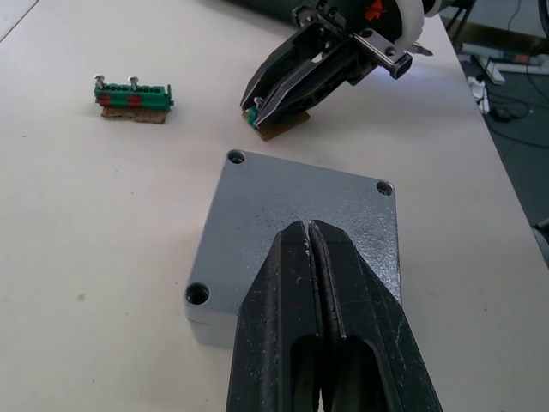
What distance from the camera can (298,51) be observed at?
22.7cm

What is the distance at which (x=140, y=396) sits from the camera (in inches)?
5.40

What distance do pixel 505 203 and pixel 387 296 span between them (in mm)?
220

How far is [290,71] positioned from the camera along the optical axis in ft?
0.748

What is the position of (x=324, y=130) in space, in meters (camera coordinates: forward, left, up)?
(0.242, -0.035, 0.053)

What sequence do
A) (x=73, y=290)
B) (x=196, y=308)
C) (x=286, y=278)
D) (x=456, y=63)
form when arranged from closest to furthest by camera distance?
1. (x=286, y=278)
2. (x=196, y=308)
3. (x=73, y=290)
4. (x=456, y=63)

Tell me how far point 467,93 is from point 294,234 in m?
0.310

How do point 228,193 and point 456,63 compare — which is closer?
point 228,193

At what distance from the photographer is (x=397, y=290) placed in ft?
0.396

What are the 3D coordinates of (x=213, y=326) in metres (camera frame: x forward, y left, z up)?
(0.127, 0.023, -0.046)

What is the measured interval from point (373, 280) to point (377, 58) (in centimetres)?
16.6

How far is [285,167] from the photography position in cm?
14.5

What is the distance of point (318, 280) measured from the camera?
0.071 meters

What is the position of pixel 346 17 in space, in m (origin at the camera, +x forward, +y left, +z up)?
(0.195, -0.041, 0.109)

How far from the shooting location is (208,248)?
121mm

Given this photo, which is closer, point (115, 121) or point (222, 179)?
point (222, 179)

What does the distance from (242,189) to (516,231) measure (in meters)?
0.194

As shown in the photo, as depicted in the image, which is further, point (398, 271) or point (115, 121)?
point (115, 121)

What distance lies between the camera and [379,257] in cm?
12.7

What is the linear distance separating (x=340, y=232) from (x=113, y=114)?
0.198m

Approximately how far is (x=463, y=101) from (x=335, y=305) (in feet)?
1.017

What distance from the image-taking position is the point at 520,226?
22.4cm

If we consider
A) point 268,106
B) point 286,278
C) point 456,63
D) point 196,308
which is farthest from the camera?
point 456,63
